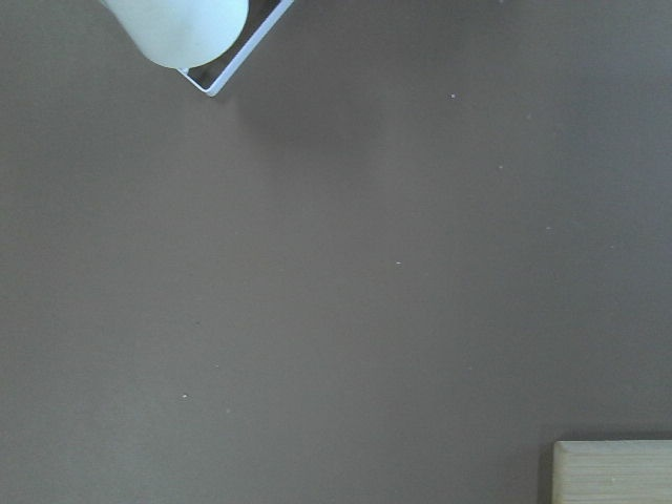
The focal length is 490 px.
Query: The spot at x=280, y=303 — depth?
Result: 39.7 cm
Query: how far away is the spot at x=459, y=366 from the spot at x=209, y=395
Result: 20.6 cm
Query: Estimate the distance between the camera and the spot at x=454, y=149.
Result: 39.1 cm
